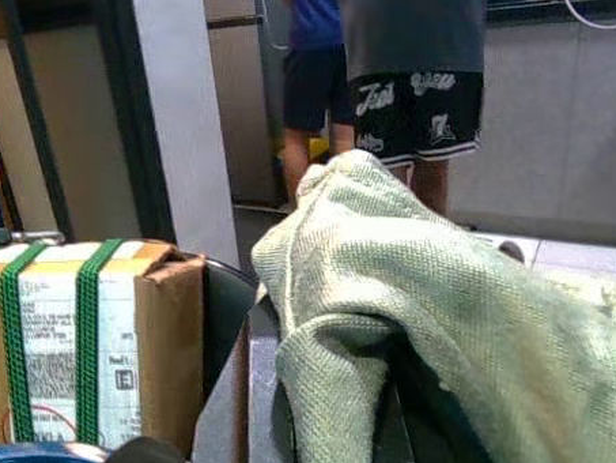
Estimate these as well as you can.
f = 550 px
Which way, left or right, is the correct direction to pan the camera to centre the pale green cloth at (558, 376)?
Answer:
right
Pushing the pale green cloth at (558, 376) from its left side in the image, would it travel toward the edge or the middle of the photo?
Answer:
the edge
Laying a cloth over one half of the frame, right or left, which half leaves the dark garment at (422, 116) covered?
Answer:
right
